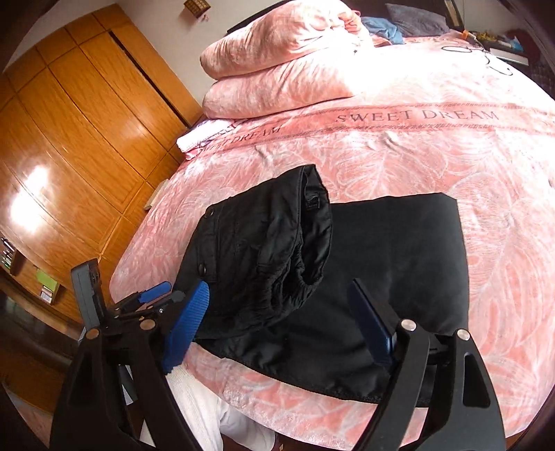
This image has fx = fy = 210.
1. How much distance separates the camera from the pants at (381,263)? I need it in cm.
about 18.0 centimetres
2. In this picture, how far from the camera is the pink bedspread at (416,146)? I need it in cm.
about 30.1 centimetres
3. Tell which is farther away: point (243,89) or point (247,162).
point (243,89)
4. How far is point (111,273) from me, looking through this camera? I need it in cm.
about 138.3 centimetres
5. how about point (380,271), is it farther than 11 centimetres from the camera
yes
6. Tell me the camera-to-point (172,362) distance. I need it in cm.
about 6.6 centimetres
